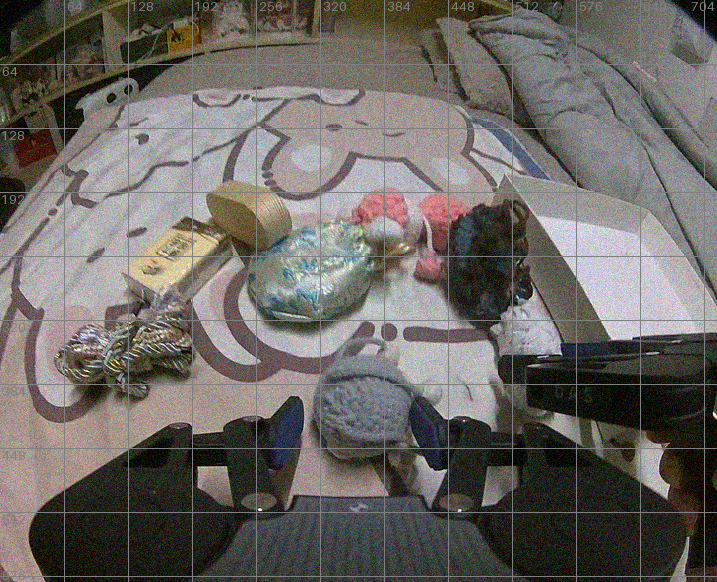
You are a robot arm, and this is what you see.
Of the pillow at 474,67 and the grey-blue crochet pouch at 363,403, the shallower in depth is the grey-blue crochet pouch.
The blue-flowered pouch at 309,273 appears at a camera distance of 0.211 meters.
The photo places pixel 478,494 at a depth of 0.063 meters.
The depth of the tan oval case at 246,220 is 0.222 meters.
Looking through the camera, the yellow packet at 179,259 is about 0.208 meters away.
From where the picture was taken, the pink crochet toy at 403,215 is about 0.243 meters away.
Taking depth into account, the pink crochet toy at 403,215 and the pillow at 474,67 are 0.696 meters apart.
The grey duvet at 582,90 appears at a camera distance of 0.470 meters.
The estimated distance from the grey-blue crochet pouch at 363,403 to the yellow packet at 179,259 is 0.165 meters.
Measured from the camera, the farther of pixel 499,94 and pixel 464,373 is pixel 499,94.
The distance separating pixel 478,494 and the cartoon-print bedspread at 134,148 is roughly 0.510 meters.
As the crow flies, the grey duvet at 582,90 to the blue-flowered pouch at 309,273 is 0.764 meters.
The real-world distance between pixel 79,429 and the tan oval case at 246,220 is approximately 0.185 meters.
